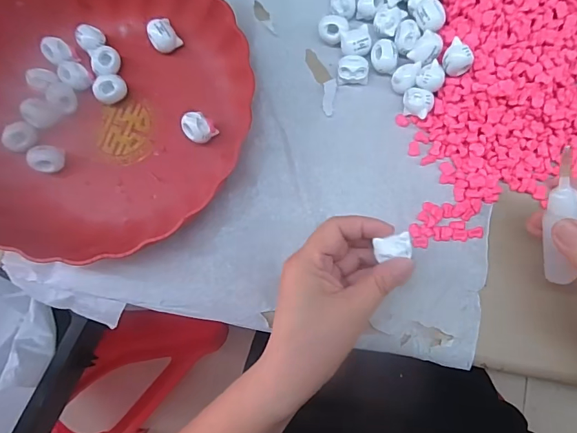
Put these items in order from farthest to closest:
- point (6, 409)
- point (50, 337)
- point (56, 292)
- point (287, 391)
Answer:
point (50, 337) → point (6, 409) → point (56, 292) → point (287, 391)

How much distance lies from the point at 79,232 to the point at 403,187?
0.261 m

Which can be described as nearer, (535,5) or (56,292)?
(535,5)

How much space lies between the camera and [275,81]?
1.166ft

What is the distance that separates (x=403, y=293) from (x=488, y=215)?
9.2 centimetres

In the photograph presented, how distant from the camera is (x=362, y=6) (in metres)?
0.358

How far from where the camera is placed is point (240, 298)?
0.318 metres

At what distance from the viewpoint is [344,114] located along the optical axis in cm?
35.0

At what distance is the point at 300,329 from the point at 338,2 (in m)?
0.272

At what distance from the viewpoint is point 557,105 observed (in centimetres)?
30.1

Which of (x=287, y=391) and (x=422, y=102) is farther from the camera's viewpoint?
(x=422, y=102)

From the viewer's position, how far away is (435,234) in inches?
12.23

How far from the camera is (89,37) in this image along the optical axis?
14.87 inches

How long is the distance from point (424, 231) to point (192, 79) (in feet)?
0.768

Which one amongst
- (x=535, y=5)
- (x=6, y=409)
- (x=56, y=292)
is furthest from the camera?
(x=6, y=409)

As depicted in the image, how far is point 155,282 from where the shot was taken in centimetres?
32.7

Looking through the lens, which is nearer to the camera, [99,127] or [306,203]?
[306,203]

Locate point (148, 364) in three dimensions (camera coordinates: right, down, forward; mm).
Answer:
(-431, 470, 1321)

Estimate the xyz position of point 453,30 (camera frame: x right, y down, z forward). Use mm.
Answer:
(132, -146, 329)

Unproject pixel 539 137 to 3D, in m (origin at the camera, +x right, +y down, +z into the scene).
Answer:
(0.197, -0.061, 0.310)

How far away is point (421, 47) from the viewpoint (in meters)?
0.328

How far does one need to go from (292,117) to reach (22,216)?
221 millimetres

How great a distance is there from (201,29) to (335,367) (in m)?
0.293
